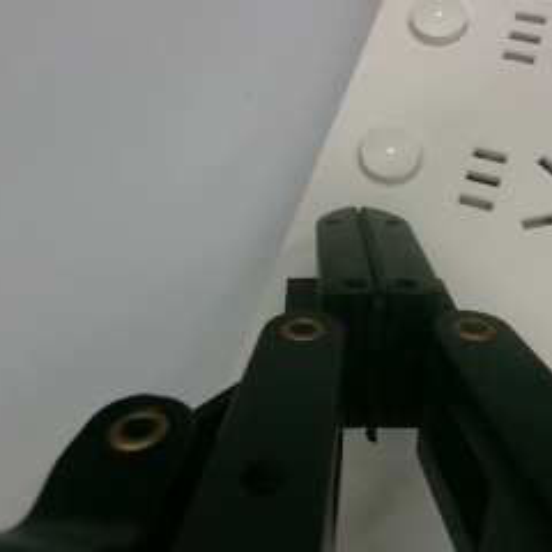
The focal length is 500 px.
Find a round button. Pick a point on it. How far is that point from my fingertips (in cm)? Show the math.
Where the fingertips would meet: at (366, 285), depth ≈ 11.2 cm
Round button: at (392, 155), depth ≈ 12.2 cm
Ahead = object depth - fingertip depth = 12.2 - 11.2 = 1.0 cm
Right of the fingertips ≈ 0.7 cm
Down from the fingertips ≈ -3.2 cm
Straight-line distance = sqrt(ahead^2 + right^2 + down^2) = sqrt(1.0^2 + 0.7^2 + (-3.2)^2) = 3.4 cm
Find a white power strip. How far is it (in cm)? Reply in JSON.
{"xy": [474, 141], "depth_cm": 12.3}
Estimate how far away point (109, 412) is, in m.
0.06
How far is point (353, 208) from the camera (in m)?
0.12
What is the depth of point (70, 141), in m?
0.17
